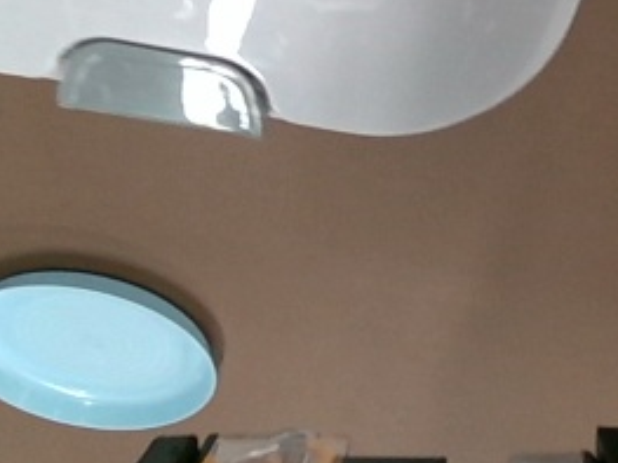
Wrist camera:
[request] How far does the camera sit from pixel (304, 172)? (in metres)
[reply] 0.543
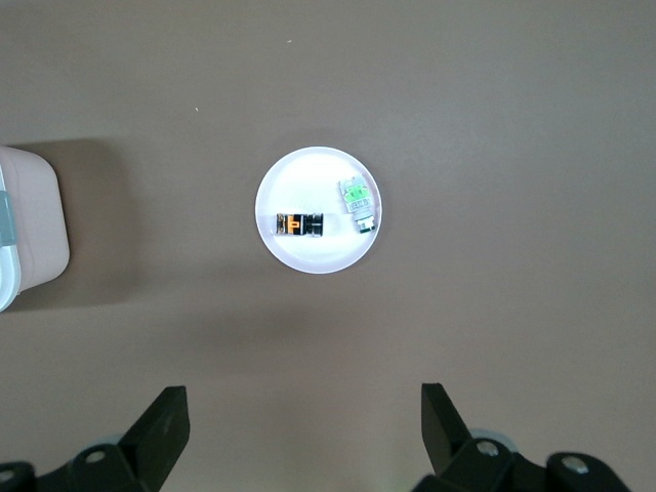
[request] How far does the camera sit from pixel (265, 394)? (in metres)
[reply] 0.633
